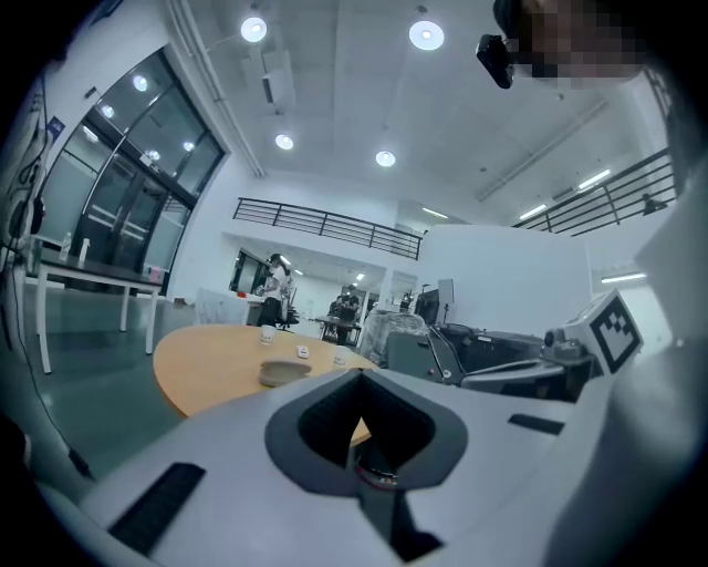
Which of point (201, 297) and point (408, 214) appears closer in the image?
point (201, 297)

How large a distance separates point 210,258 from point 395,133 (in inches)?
230.95

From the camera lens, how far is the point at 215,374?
361 millimetres

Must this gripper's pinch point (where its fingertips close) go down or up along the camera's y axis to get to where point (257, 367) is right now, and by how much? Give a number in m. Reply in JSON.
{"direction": "down", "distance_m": 0.243}

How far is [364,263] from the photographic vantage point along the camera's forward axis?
4385mm

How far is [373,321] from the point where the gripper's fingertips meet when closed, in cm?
155.8

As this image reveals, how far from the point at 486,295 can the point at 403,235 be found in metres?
3.083

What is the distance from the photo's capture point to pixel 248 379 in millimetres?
416

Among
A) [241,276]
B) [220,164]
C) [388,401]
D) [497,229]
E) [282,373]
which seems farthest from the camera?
[241,276]

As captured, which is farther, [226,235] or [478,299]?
[226,235]

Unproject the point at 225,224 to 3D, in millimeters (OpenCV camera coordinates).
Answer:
(-3953, -1796, 4109)

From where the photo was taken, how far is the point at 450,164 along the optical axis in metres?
3.480

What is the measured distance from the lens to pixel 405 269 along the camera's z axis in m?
4.380

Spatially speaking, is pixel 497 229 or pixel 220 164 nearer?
pixel 497 229

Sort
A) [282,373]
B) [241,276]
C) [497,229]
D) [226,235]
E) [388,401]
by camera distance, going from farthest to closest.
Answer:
[241,276] > [226,235] > [497,229] > [282,373] > [388,401]

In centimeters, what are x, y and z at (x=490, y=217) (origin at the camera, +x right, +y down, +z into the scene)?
(457.0, -227.3, 460.8)

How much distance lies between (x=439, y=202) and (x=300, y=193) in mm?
4370

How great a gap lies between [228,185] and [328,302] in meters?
4.960

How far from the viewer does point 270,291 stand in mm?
2436

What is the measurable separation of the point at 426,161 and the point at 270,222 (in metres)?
4.593

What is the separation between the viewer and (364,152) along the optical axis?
12.218 ft

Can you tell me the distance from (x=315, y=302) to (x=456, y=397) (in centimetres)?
610.7

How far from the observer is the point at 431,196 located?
4648 millimetres

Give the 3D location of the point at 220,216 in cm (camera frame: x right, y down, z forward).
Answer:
(-392.6, -195.0, 385.2)

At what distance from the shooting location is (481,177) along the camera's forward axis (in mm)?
3504

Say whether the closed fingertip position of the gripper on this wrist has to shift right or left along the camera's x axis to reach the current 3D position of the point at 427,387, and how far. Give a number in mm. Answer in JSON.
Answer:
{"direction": "right", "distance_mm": 30}

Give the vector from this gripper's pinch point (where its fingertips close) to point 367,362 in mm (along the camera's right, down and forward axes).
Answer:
(54, 392, 784)
